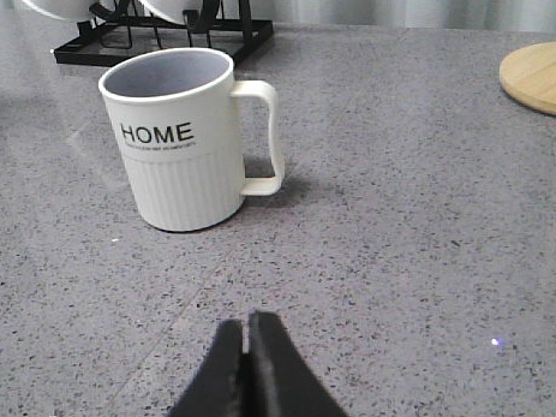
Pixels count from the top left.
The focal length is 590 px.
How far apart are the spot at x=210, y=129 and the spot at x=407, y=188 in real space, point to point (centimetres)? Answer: 13.9
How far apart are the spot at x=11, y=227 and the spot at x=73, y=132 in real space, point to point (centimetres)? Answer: 14.4
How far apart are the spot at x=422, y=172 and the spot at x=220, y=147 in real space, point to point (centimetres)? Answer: 14.5
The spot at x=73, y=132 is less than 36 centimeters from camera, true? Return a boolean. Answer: False
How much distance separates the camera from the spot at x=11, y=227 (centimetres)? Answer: 40.3
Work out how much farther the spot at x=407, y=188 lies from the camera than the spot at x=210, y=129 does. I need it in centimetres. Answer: 5.4
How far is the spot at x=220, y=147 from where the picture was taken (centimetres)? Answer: 34.9
